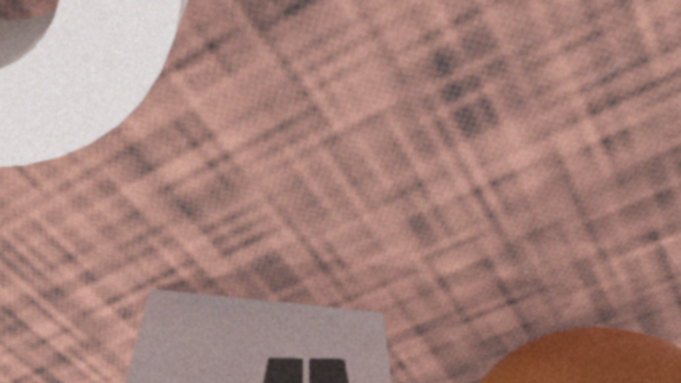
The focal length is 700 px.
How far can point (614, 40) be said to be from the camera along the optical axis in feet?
0.358

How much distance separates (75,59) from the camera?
0.284 feet

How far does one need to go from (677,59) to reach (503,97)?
0.088 feet

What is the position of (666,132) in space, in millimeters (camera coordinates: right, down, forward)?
(54, -10, 119)

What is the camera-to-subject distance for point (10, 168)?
0.118 meters

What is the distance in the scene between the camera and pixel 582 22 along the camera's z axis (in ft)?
0.352

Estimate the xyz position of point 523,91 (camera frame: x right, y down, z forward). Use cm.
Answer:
(2.9, -1.6, 11.4)

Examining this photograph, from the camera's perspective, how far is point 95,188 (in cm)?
12.1

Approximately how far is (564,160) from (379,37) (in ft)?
0.131

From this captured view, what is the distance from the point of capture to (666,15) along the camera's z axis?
0.107m

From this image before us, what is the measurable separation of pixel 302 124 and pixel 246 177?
0.014 meters

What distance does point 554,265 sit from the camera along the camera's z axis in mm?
135

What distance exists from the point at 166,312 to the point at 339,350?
0.110ft

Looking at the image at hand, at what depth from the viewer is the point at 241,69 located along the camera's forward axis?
0.109 meters

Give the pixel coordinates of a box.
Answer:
[224,368]
